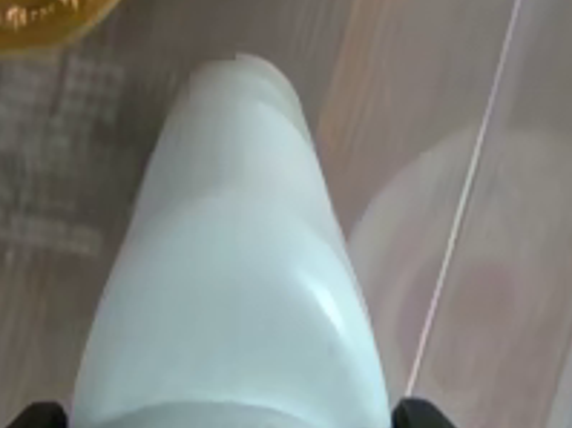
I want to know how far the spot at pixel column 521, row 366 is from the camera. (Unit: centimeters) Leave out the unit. 21.9
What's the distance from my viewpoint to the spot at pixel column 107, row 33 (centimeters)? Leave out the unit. 18.4
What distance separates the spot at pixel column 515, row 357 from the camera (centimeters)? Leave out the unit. 21.8
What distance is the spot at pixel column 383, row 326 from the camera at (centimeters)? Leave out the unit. 21.0
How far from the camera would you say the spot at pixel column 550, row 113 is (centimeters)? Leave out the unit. 20.5
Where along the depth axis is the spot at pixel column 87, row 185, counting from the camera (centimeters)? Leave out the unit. 19.1
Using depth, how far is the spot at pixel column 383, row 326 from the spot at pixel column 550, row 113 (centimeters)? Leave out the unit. 5.9
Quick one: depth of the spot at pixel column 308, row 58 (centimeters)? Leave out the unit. 19.3
